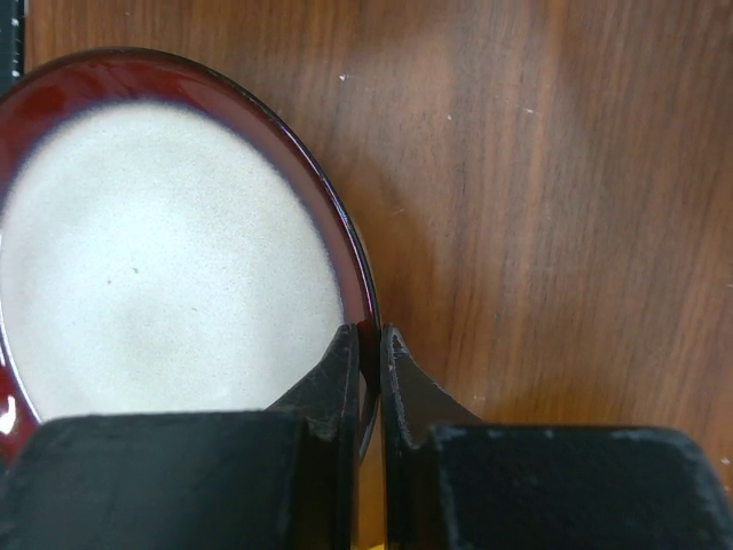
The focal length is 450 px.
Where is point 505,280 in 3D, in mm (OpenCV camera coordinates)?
(53, -1, 184)

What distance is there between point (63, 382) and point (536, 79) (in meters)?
0.238

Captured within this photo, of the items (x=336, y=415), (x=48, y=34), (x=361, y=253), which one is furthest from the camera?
(x=48, y=34)

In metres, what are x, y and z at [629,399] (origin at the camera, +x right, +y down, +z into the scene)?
(0.103, 0.048, 0.182)

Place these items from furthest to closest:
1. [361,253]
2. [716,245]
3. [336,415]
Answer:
1. [716,245]
2. [361,253]
3. [336,415]

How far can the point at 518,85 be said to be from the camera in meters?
0.172

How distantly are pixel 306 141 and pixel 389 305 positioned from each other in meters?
0.078

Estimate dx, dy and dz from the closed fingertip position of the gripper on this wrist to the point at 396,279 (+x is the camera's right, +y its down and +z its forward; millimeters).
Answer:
(10, -19, 42)

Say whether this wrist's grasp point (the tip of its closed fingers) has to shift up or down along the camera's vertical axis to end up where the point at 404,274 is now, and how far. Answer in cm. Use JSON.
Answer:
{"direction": "up", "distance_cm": 2.1}

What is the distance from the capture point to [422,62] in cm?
17.7

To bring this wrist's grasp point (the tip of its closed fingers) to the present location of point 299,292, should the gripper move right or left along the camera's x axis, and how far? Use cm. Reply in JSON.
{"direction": "left", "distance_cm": 2.7}

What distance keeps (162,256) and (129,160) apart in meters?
0.038

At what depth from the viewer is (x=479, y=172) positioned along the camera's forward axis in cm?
17.9

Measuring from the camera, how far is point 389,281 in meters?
0.193

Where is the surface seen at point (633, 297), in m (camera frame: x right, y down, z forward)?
(0.101, 0.006, 0.176)

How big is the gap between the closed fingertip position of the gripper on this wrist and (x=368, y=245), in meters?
0.054

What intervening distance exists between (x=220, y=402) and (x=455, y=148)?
0.143m

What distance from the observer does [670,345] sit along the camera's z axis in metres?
0.176

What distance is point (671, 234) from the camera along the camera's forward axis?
17.0 cm

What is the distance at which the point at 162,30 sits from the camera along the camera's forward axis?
19.4 centimetres

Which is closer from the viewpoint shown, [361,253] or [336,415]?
[336,415]

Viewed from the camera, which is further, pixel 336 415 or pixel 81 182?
pixel 81 182

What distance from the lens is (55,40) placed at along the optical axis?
0.203 m

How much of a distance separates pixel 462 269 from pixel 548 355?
5.0cm

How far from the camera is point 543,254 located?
0.180m

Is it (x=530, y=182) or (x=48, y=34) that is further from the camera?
(x=48, y=34)

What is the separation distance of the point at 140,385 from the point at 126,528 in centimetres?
19.0
